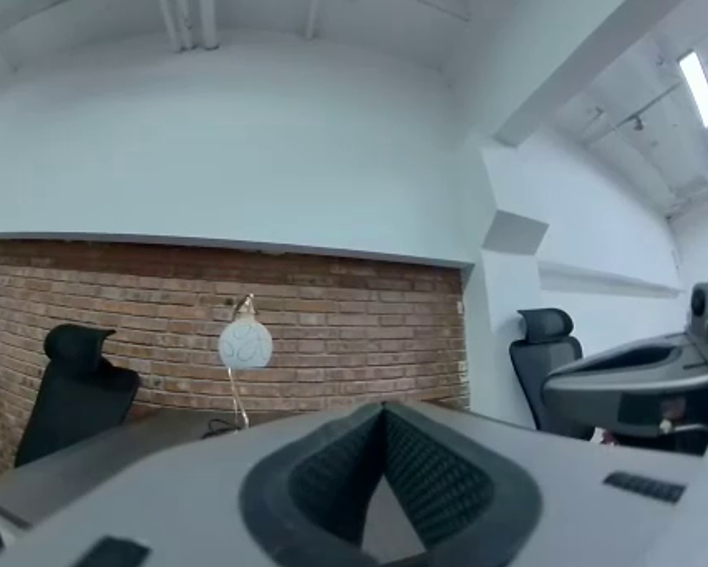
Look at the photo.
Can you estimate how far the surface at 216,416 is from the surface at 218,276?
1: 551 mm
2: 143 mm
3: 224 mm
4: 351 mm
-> 1
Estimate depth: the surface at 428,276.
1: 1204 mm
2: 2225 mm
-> 1
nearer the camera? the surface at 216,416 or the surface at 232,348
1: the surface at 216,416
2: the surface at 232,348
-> 2
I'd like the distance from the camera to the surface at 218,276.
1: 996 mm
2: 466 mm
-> 1
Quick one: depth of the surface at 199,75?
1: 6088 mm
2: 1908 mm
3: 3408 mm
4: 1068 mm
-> 4
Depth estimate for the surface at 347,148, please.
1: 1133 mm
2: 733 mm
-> 1
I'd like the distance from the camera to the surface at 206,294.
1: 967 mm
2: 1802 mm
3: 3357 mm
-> 1
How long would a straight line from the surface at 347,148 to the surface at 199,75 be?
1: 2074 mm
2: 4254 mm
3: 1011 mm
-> 3
